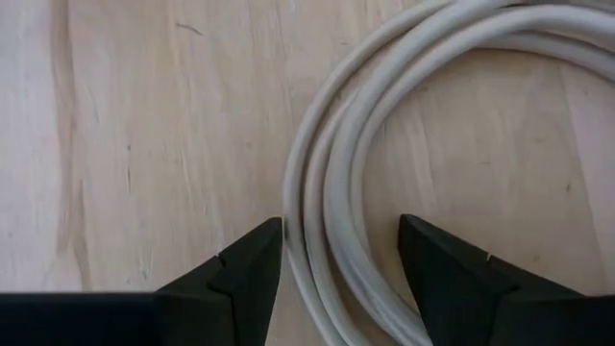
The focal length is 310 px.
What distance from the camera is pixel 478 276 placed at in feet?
0.210

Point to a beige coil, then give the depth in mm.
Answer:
(385, 86), 91 mm

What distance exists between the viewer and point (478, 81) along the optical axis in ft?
0.307

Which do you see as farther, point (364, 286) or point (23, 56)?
point (23, 56)

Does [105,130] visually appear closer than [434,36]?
No

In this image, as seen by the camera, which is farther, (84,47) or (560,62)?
(84,47)

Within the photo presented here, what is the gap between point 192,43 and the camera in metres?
0.105

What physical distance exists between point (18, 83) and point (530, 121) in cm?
17.9

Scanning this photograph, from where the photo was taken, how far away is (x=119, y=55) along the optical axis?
0.110m

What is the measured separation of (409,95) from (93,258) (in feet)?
0.399

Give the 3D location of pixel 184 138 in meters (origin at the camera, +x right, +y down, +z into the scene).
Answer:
(-0.042, -0.012, 0.104)

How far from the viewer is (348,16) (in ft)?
0.313

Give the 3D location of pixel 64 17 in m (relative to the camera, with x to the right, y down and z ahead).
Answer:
(-0.090, -0.058, 0.114)

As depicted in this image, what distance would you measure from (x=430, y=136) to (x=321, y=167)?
0.115 feet

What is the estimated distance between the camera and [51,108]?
114mm

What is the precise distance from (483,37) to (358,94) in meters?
0.039

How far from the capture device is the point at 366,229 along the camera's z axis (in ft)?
0.322

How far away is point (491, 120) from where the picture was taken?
9.3cm
